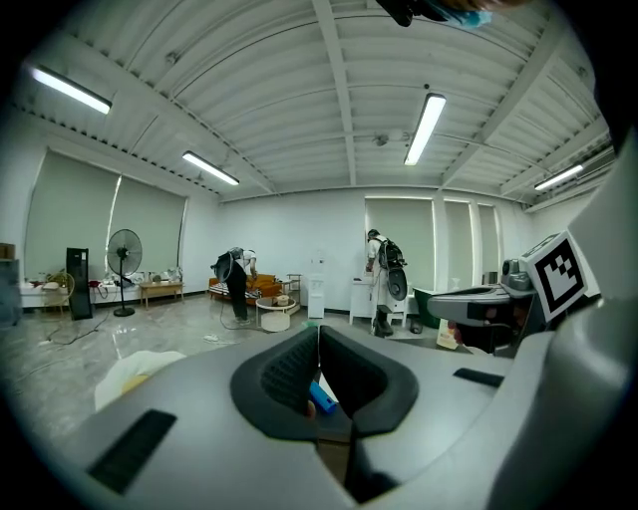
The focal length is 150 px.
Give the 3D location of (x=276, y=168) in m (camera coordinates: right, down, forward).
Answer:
(-0.898, -1.811, 2.911)

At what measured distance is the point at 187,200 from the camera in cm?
322.7

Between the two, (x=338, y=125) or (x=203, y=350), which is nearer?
(x=203, y=350)

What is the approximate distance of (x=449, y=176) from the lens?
2304mm

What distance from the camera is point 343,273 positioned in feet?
10.75

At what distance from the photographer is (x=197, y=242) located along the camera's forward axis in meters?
3.65

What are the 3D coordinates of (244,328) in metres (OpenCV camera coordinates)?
(-1.199, 1.215, 2.157)

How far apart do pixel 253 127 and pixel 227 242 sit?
10.867 ft

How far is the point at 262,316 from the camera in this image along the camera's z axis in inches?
90.25

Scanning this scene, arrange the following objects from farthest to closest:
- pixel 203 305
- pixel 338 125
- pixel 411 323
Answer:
pixel 203 305 → pixel 411 323 → pixel 338 125

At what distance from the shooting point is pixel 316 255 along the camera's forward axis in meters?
3.06

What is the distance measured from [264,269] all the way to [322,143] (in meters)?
3.10

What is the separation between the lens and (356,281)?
8.718 feet

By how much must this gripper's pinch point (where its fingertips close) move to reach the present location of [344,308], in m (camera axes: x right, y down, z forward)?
(0.560, 1.166, 3.098)

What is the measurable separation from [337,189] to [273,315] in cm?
302.6

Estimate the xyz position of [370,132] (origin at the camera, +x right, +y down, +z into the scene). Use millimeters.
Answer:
(701, -1646, 1673)

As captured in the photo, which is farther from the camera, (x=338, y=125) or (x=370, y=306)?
(x=370, y=306)

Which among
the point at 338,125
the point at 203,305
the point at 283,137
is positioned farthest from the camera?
the point at 203,305

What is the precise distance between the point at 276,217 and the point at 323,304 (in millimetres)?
2432

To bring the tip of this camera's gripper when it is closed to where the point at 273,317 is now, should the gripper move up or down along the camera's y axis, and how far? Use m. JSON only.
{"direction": "down", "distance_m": 0.987}

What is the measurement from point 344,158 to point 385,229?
5.686 feet

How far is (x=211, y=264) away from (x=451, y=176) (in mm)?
6492

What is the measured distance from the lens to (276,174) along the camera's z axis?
3.15 m

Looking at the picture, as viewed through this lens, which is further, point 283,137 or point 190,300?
point 190,300

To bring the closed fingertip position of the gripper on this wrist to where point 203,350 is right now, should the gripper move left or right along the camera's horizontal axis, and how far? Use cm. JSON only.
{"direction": "left", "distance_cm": 140.2}

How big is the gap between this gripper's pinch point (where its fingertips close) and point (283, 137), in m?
2.76

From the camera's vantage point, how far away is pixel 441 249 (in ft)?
9.34
